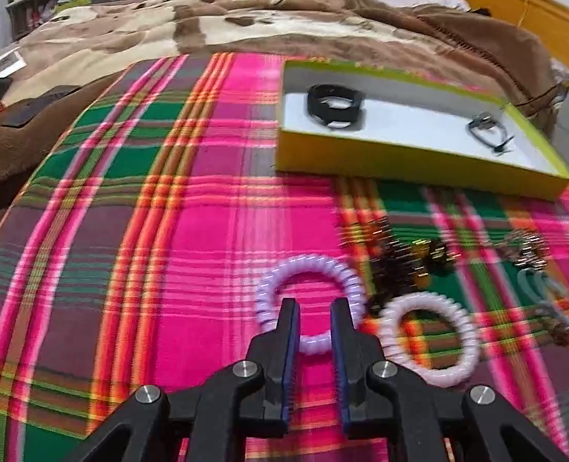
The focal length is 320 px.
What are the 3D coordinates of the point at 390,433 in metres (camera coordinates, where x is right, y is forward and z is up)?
(0.024, 0.062, -0.049)

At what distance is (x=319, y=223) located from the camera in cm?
19.0

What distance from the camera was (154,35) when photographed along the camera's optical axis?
0.593 m

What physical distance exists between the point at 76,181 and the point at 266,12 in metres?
0.908

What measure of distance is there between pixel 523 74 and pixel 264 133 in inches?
34.61

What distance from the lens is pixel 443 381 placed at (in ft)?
0.399

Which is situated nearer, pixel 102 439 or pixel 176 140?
pixel 102 439

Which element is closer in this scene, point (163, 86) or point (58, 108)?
point (163, 86)

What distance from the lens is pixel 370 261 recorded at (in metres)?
0.173

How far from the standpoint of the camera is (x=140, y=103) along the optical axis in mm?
278

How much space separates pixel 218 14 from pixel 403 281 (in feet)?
3.052

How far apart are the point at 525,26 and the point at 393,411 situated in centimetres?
160.8

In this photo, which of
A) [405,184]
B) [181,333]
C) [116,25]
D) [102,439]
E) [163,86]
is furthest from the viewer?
[116,25]

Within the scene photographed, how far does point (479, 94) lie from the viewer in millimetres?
303

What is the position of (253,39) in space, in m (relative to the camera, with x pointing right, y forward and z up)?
(-0.078, 0.601, 0.415)

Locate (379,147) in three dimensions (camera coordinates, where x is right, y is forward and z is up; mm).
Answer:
(63, 200, 56)

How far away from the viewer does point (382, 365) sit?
76 millimetres

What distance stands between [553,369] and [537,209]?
15.7cm

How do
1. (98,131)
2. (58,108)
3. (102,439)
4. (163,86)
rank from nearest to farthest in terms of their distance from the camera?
(102,439) → (98,131) → (163,86) → (58,108)

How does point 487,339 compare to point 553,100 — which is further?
point 553,100

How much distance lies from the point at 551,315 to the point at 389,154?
16.0 centimetres

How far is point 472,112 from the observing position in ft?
1.031

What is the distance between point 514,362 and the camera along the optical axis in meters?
0.129
